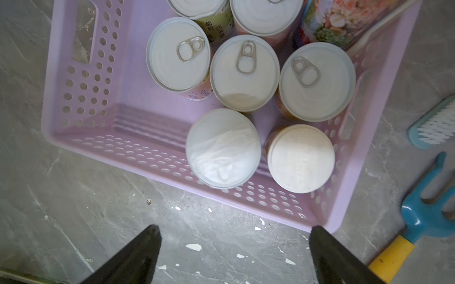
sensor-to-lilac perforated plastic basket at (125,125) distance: 26 centimetres.
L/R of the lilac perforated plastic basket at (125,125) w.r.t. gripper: Left.
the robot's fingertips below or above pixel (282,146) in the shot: Below.
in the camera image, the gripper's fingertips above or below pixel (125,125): Below.
